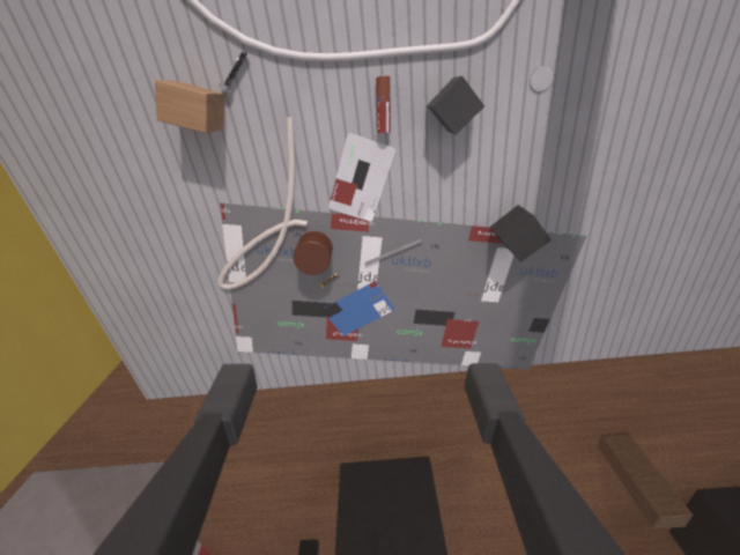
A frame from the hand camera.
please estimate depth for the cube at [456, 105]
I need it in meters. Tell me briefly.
Somewhere near 0.307 m.

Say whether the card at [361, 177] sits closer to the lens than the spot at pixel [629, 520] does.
Yes.

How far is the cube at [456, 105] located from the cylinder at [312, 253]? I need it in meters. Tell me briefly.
Around 0.209 m.

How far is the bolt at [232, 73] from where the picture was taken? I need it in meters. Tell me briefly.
Maybe 0.315 m.

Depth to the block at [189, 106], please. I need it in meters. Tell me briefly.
About 0.296 m.

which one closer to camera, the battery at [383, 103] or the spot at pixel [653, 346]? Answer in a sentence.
The nearer one is the battery at [383, 103].

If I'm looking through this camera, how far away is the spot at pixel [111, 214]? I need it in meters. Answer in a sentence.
Its depth is about 0.387 m.

